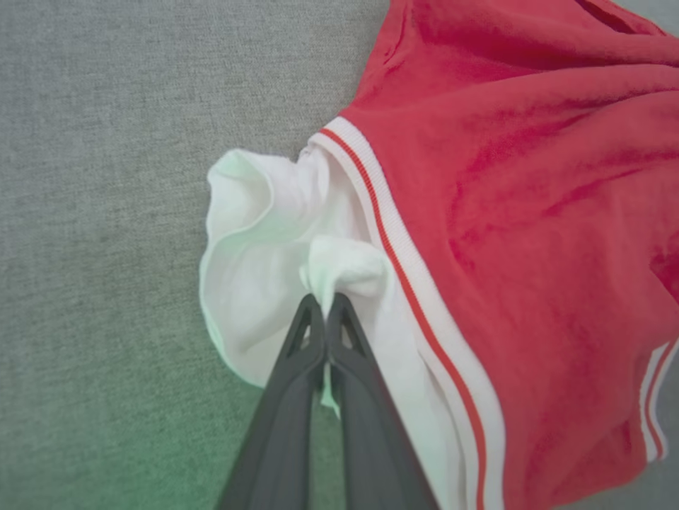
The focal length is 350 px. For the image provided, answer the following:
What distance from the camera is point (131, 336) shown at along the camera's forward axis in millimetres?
105

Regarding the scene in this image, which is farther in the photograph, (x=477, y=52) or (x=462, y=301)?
(x=477, y=52)

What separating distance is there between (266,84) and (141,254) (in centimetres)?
8.6

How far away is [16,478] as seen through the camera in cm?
9.0

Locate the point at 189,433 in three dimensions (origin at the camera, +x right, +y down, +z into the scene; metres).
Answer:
(-0.044, 0.053, 0.102)

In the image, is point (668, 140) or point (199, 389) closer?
point (199, 389)

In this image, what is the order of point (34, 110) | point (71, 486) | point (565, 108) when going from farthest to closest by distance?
point (565, 108), point (34, 110), point (71, 486)

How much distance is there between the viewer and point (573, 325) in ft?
0.438

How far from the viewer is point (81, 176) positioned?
11.7cm

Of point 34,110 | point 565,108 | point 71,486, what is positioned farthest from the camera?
point 565,108

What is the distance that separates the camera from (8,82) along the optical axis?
127mm

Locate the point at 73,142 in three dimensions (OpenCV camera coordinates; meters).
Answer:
(-0.097, -0.041, 0.121)

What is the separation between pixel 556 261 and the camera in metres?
0.138

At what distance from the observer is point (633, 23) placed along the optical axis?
21.6 centimetres

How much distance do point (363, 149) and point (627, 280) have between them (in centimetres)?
11.6

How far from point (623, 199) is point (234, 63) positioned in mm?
178

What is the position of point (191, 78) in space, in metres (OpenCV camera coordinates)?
(-0.061, -0.073, 0.139)

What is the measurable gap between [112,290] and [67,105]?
0.078m

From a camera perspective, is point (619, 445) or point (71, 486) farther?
point (619, 445)

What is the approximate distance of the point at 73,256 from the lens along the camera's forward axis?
10.8 centimetres

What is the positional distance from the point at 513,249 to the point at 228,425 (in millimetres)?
121

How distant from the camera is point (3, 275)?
4.05 inches

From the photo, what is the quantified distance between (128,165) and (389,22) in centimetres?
13.3
